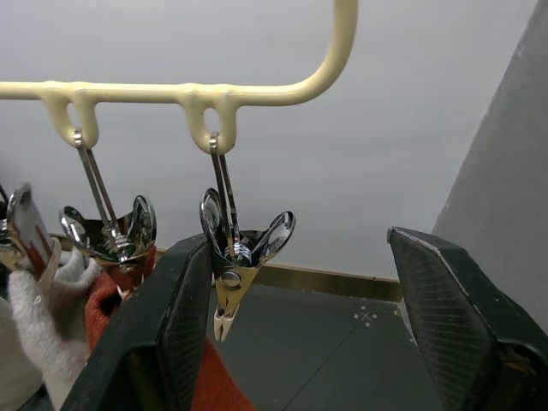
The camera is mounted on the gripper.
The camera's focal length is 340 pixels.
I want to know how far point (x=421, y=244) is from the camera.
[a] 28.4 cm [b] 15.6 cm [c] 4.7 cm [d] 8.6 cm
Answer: d
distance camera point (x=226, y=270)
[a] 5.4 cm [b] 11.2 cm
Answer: b
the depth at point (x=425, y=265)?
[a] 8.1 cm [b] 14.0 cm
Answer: a
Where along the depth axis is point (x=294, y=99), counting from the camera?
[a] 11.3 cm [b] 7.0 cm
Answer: a
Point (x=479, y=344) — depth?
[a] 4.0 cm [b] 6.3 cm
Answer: b
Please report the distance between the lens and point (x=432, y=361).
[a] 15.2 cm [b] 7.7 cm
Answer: b
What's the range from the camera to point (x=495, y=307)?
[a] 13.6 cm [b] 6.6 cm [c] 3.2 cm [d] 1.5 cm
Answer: b
